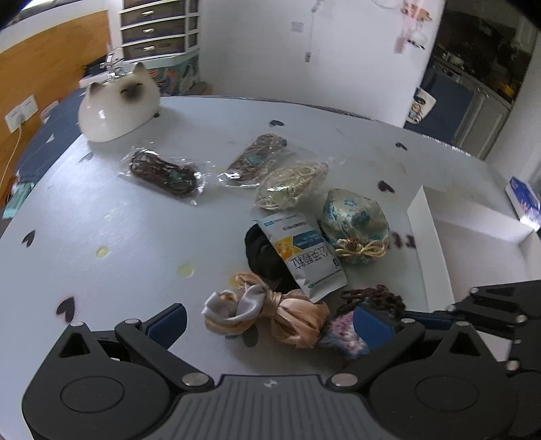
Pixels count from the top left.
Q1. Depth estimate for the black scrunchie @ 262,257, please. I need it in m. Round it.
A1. 0.22 m

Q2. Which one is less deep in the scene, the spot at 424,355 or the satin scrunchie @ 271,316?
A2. The spot at 424,355

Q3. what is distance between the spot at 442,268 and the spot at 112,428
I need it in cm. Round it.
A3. 28 cm

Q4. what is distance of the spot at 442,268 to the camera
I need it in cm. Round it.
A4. 22 cm

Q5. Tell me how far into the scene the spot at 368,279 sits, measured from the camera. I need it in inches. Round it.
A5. 10 in

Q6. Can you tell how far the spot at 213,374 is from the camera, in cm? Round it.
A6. 19 cm

